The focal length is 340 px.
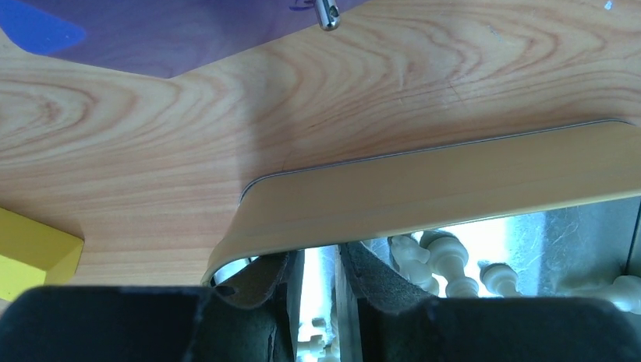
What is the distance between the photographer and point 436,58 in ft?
0.43

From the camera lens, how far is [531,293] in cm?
16.8

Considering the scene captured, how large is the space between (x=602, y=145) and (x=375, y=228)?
0.09 m

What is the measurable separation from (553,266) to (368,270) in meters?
0.13

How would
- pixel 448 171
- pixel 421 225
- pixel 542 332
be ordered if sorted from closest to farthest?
pixel 542 332, pixel 421 225, pixel 448 171

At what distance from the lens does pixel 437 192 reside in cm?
11.1

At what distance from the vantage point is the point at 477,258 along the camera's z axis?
0.16 metres

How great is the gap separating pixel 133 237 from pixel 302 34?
0.12 meters

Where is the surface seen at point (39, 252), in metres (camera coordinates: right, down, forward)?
(-0.124, 0.032, 0.147)

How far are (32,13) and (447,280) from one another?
157 mm

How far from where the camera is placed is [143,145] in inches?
5.72

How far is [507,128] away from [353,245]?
0.09m

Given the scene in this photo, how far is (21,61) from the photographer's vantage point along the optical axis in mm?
132

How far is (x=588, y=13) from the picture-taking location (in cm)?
12.5

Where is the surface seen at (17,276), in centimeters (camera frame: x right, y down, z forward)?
(-12.9, 4.1, 14.2)

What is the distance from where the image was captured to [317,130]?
14.3 cm

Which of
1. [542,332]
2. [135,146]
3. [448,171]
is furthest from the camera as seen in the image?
[135,146]

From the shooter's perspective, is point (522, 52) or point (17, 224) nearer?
point (522, 52)

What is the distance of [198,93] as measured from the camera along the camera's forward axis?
5.38 inches

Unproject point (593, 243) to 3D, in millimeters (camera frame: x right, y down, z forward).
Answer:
(129, 29, 156)

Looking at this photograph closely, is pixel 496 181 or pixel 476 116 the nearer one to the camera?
pixel 496 181

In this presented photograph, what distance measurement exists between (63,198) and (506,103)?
0.657ft
